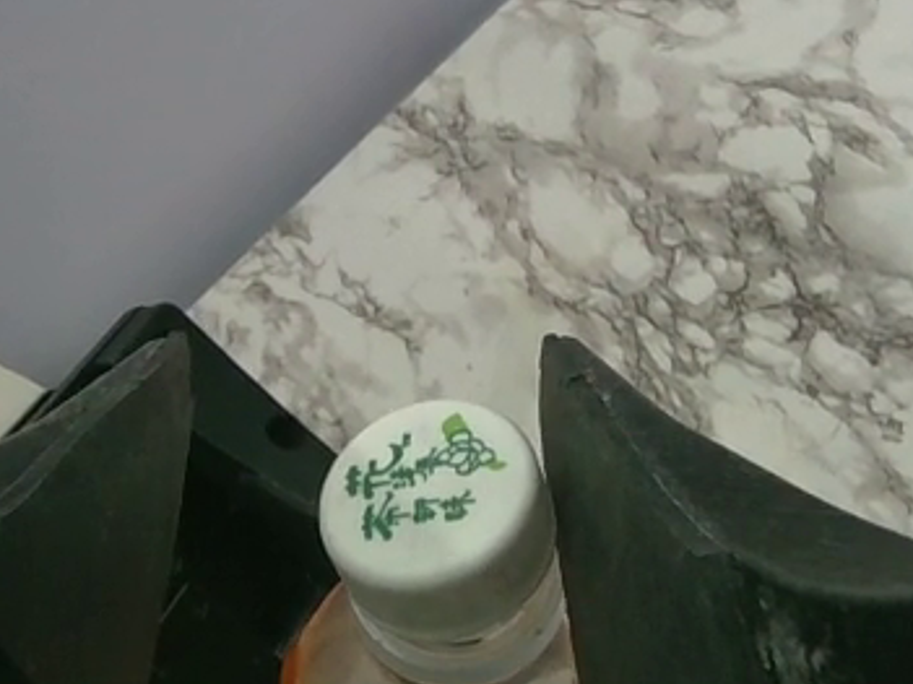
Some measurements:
Query: How far apart sideways are the gripper tips and the bottle, and in what direction, in centimeters?
Result: right 1.0 cm
Query: tool tip to the whitish round plastic cap, distance please
(A) 3.1 cm (B) 5.0 cm (C) 1.9 cm (D) 1.2 cm
Result: (A)
